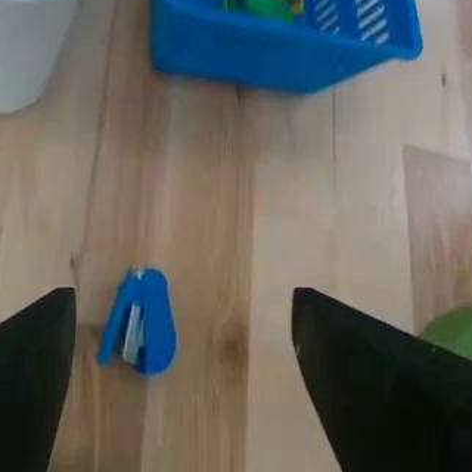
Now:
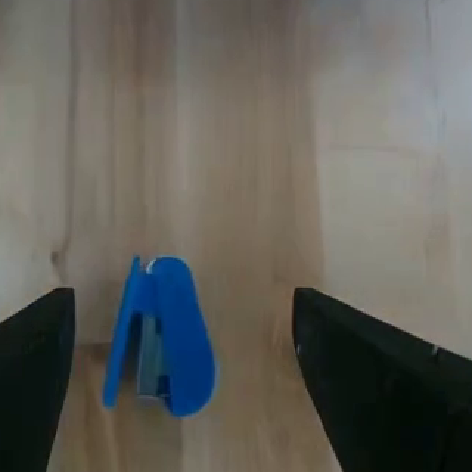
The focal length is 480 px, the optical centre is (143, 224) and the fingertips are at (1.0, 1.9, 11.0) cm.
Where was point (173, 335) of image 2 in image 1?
[152, 318]
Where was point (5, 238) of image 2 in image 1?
[40, 242]
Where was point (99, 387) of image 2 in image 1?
[93, 353]
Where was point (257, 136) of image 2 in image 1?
[216, 199]
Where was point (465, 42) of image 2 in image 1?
[356, 157]
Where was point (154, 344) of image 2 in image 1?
[138, 325]
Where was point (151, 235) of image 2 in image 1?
[140, 255]
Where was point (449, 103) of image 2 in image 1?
[342, 195]
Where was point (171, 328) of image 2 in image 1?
[151, 313]
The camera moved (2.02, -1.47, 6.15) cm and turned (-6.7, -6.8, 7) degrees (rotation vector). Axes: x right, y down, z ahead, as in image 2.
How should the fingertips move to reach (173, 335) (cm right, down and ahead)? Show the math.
Match in image 1: (152, 318)
Lens distortion: small
Corrected for the turn = (152, 318) rotated by (6.7, 6.8, -7) degrees = (217, 256)
Parallax in y = 256 − 335 = -79 px
Pixels from centre = 256 − 224 = 32 px
Depth = (focal length × move down − pixels from centre × move ahead) ÷ parallax = (480 × (-1.47) − 32 × 6.15) ÷ (-79) = (-705.6 − 196.8) ÷ (-79) = -902.4 ÷ (-79) = 11.4 cm
Right of the camera = (x − centre x) × depth ÷ focal length = (173 − 143) × 11.4 ÷ 480 = 0.7 cm
Down from the camera = (y − centre y) × depth ÷ focal length = (335 − 224) × 11.4 ÷ 480 = 2.6 cm
From the fingertips = (right, down, depth) − fingertips = (0.7, 2.6, 11.4) − (1.0, 1.9, 11.0) = (-0.3, 0.7, 0.4) cm
Between the fingers? yes
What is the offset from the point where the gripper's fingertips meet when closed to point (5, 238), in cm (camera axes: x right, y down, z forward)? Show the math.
Match in image 1: (40, 242)
Lens distortion: small
Corrected for the turn = (40, 242) rotated by (6.7, 6.8, -7) degrees = (98, 195)
Parallax in x = 98 − 5 = 93 px
Pixels from centre = 98 − 143 = -45 px
Depth = (focal length × move right − pixels from centre × move ahead) ÷ parallax = (480 × 2.02 − (-45) × 6.15) ÷ 93 = (969.6 − (-276.75)) ÷ 93 = 1246.35 ÷ 93 = 13.4 cm
Right of the camera = (x − centre x) × depth ÷ focal length = (5 − 143) × 13.4 ÷ 480 = -3.9 cm
Down from the camera = (y − centre y) × depth ÷ focal length = (238 − 224) × 13.4 ÷ 480 = 0.4 cm
From the fingertips = (right, down, depth) − fingertips = (-3.9, 0.4, 13.4) − (1.0, 1.9, 11.0) = (-4.9, -1.5, 2.4) cm
Between the fingers? no
